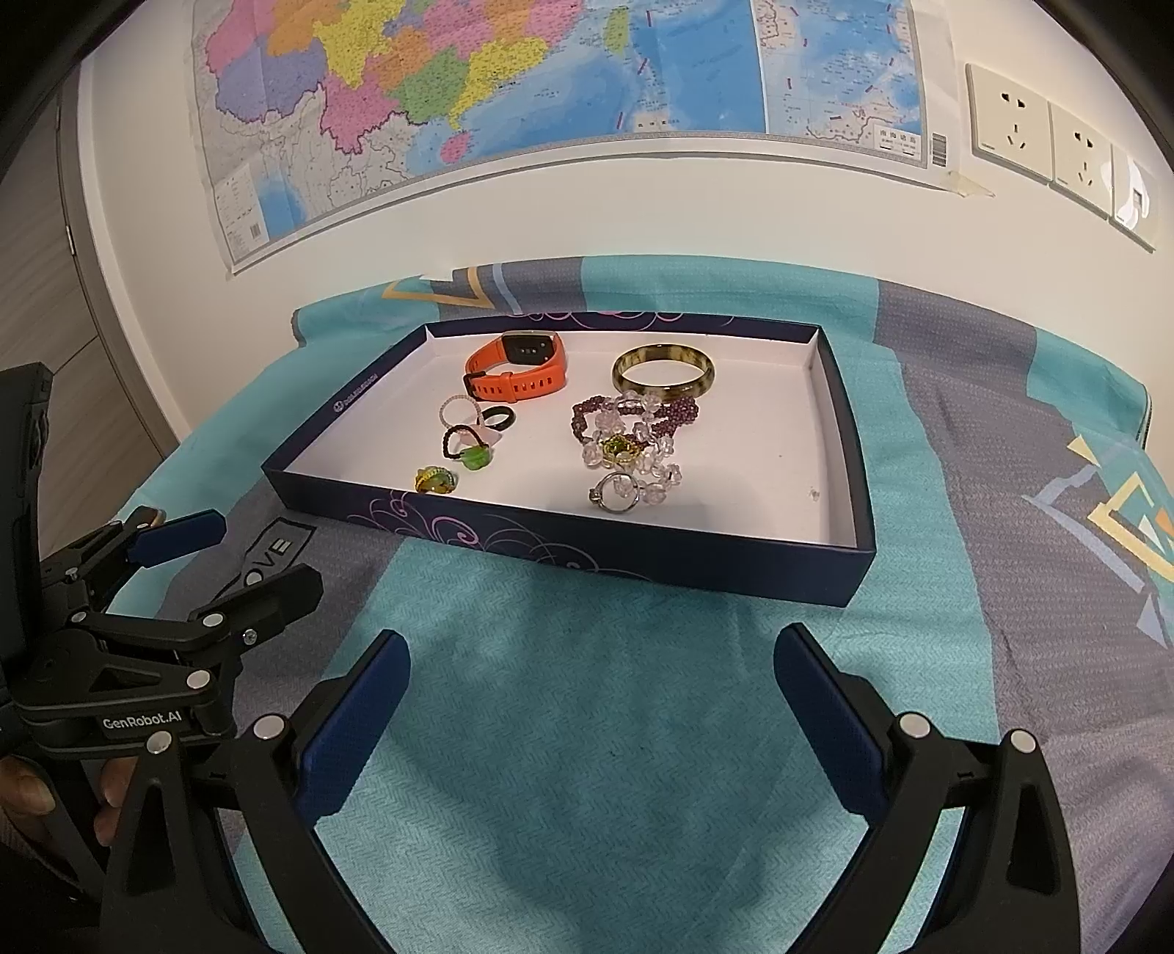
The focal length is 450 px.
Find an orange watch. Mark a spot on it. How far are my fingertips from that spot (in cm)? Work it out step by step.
Where the fingertips would meet: pixel (593, 631), depth ≈ 12.9 cm
Orange watch: pixel (540, 349), depth ≈ 28.8 cm
Ahead = object depth − fingertip depth = 28.8 − 12.9 = 15.9 cm
Right of the fingertips ≈ -3.4 cm
Down from the fingertips ≈ -14.2 cm
Total distance = √(ahead² + right² + down²) = √(15.9² + (-3.4)² + (-14.2)²) = 21.6 cm
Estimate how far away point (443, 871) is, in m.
0.096
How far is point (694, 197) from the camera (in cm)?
29.6
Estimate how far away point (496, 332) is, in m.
0.316
